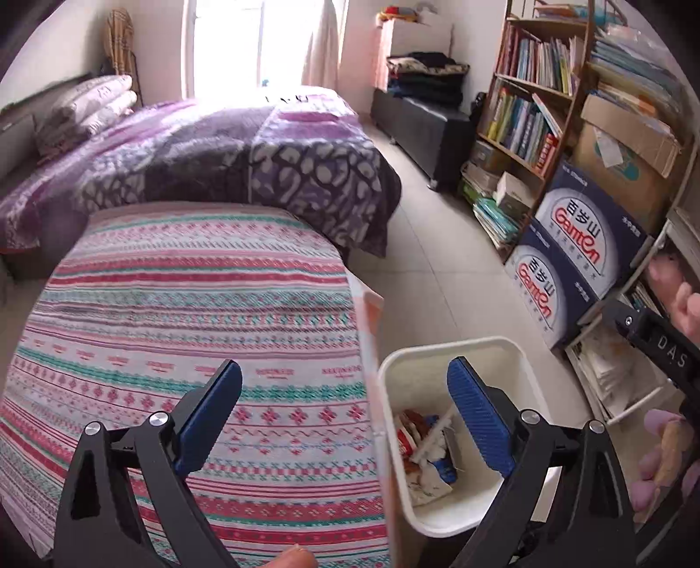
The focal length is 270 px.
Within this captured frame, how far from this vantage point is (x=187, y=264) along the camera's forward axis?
0.346m

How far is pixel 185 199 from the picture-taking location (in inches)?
18.92

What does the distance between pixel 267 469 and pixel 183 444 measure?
0.184 m

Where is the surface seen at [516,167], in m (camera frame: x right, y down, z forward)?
(0.739, -0.527, 0.905)

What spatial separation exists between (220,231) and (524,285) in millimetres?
886

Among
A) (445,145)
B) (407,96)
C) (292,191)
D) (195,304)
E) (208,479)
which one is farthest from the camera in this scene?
(407,96)

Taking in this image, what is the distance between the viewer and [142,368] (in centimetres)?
24.0

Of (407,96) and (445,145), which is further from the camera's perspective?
(407,96)

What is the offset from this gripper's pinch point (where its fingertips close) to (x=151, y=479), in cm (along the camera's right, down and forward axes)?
(-4.7, 1.1, -9.1)

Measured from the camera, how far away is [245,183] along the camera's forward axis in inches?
19.45

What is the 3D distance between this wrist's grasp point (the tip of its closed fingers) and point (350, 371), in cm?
15.5

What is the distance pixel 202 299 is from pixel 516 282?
917 millimetres

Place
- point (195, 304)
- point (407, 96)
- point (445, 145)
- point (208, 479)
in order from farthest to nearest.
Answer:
point (407, 96) → point (445, 145) → point (195, 304) → point (208, 479)

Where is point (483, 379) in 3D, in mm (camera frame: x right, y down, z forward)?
(222, 143, 374)

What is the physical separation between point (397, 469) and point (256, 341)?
7.95 inches

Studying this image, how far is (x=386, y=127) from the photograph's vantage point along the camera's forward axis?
5.580ft

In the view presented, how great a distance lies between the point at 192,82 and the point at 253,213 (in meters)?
2.467

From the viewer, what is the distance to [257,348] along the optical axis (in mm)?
283

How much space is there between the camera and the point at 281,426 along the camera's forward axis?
23.0cm

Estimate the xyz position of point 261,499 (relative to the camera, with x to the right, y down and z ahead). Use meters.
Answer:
(-0.073, 0.186, 0.177)

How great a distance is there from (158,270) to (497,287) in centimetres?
91.0

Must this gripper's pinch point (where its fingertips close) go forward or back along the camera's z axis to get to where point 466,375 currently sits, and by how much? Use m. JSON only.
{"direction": "back", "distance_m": 0.036}

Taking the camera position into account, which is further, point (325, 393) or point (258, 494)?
point (325, 393)

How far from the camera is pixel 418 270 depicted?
2.622 ft

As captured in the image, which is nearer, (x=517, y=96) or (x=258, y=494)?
(x=258, y=494)

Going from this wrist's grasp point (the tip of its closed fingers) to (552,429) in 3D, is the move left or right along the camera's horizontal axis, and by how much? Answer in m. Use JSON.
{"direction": "right", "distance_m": 0.063}

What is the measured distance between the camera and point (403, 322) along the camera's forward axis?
0.662 m
